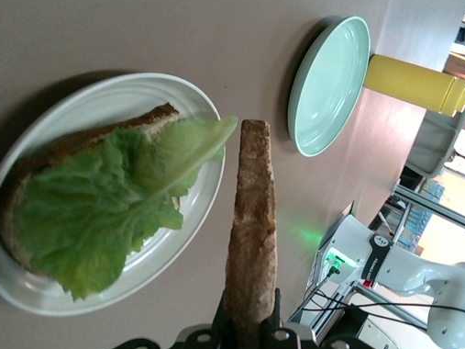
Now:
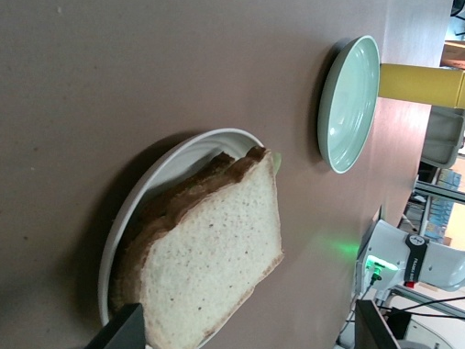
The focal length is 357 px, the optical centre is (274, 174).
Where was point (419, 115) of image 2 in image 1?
[410, 118]
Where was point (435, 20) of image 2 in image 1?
[443, 24]
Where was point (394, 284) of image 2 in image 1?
[353, 280]
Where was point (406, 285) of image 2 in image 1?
[365, 283]
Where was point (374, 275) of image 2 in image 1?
[332, 268]
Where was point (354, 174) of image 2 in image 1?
[326, 162]
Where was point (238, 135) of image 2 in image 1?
[185, 88]
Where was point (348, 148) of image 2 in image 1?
[321, 133]
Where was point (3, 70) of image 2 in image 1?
out of view
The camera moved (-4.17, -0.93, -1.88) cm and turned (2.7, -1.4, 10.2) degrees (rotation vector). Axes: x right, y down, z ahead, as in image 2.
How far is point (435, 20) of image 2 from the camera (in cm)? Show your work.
Same point in image 1: (443, 24)
Lens distortion: small
With the camera's turn undone = (443, 24) rotated by (-2.7, 1.4, -10.2) degrees = (423, 14)
Shift in x = 423 − 435 = -12 px
Pixels from centre = 423 − 274 = 149 px
Depth = (focal length × move right − pixels from centre × move ahead) / shift = (357 × (-4.17) − 149 × (-1.88)) / (-12) = (-1488.69 − (-280.12)) / (-12) = -1208.57 / (-12) = 100.7 cm
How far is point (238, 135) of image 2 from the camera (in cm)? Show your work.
Same point in image 1: (185, 88)
Lens distortion: small
With the camera's turn undone = (185, 88) rotated by (-2.7, 1.4, -10.2) degrees = (183, 122)
Shift in x = 183 − 238 = -55 px
Pixels from centre = 183 − 274 = -91 px
Depth = (focal length × move right − pixels from centre × move ahead) / shift = (357 × (-4.17) − (-91) × (-1.88)) / (-55) = (-1488.69 − 171.08) / (-55) = -1659.77 / (-55) = 30.2 cm
